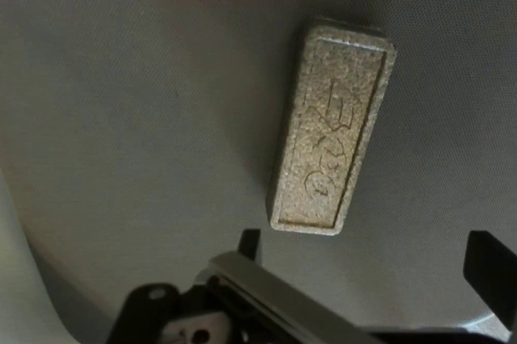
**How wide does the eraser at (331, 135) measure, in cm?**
Maybe 5 cm.

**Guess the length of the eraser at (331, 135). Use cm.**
13 cm, roughly.

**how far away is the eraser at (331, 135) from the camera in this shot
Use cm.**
Approximately 22 cm.

